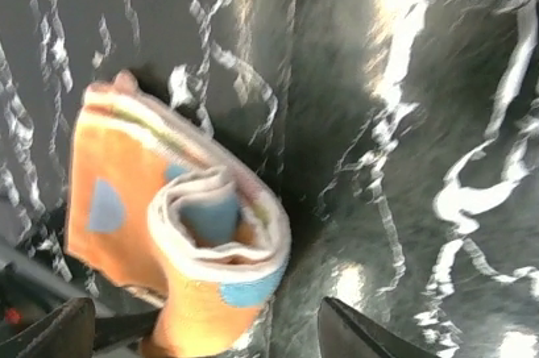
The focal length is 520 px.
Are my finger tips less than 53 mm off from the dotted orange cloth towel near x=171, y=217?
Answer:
no
